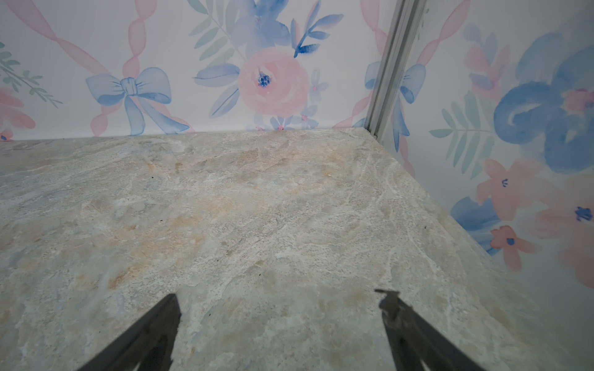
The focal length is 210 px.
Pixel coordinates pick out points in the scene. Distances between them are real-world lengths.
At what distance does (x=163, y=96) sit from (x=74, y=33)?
0.146m

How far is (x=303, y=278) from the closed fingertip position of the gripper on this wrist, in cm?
11.7

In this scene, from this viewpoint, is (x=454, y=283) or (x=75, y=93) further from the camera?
(x=75, y=93)

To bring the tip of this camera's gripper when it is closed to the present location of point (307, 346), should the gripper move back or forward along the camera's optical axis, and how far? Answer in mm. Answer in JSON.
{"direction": "forward", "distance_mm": 69}

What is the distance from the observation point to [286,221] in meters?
0.261

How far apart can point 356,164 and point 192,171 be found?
0.276 metres

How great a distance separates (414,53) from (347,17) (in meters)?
0.141

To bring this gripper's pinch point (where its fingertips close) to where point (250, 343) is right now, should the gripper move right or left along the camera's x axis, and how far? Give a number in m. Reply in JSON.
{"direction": "left", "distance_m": 0.027}

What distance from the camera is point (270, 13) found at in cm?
37.2

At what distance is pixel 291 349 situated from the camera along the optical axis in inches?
6.39

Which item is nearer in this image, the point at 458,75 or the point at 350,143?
the point at 458,75

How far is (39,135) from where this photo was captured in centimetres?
41.5

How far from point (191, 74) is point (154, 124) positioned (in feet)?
0.430

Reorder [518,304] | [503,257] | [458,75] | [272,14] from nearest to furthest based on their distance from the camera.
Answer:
1. [518,304]
2. [503,257]
3. [458,75]
4. [272,14]

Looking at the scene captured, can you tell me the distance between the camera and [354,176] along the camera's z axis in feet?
1.116

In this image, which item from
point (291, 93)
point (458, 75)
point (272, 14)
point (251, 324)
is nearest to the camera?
point (251, 324)

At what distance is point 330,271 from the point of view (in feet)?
0.698

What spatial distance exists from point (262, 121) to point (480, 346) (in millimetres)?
452

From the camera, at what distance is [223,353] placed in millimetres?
159

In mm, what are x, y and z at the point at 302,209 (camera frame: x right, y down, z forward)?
(25, 30, 278)

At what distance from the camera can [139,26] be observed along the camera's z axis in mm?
353

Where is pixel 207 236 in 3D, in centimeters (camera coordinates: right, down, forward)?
(-8.8, 5.4, 23.9)

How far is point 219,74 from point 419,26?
0.383 m

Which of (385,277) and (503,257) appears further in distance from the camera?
(503,257)

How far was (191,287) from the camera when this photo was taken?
7.69 inches

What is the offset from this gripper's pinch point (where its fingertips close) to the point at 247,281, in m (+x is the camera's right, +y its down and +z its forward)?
(-0.036, 0.036, 0.107)

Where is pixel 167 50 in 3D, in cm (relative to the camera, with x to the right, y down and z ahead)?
(-21.3, -23.0, 37.9)
